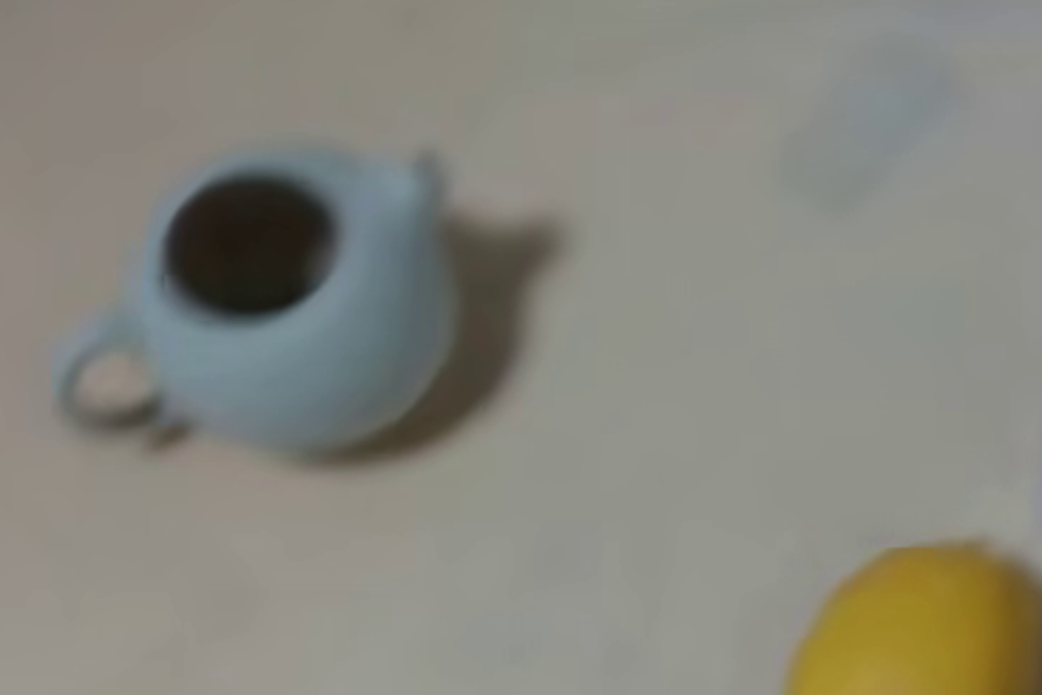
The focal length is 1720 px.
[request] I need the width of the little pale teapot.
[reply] 8.4 cm
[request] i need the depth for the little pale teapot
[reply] 44.5 cm
